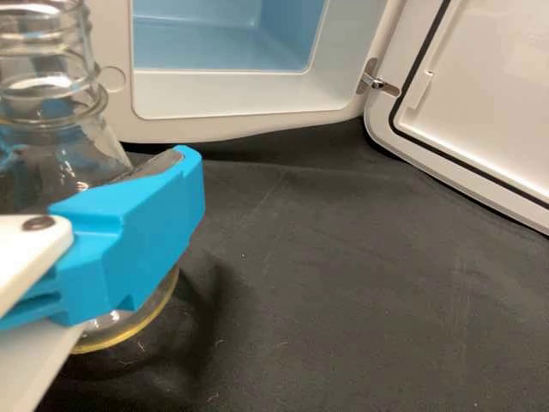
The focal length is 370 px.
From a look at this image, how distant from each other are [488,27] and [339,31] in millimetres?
134

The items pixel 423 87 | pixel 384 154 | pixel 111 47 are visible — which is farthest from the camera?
pixel 384 154

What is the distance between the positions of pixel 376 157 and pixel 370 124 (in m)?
0.035

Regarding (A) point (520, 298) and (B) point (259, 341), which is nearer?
(B) point (259, 341)

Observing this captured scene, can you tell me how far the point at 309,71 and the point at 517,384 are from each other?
33.7 centimetres

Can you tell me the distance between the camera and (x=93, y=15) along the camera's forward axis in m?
0.228

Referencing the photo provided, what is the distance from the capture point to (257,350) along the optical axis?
20.8cm

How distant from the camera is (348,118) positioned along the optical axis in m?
0.392

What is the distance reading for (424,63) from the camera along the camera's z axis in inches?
12.94

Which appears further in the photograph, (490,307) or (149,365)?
(490,307)

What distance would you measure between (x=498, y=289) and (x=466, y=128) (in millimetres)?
143

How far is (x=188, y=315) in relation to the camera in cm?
21.6

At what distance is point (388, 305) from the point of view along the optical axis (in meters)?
0.246

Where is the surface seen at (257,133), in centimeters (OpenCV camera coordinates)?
(-1.3, -6.8, 34.8)

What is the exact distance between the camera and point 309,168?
33.7cm

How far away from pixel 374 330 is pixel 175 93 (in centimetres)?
25.1

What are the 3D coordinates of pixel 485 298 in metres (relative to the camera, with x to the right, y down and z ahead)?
(0.150, 0.064, 0.265)

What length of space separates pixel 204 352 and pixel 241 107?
0.215 meters

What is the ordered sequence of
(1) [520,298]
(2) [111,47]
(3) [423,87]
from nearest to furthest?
(2) [111,47], (1) [520,298], (3) [423,87]

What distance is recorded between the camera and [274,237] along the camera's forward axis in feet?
0.896

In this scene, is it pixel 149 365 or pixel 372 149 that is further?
pixel 372 149

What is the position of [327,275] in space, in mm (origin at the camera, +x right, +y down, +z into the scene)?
(38, 47, 256)

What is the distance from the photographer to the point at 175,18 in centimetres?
45.3
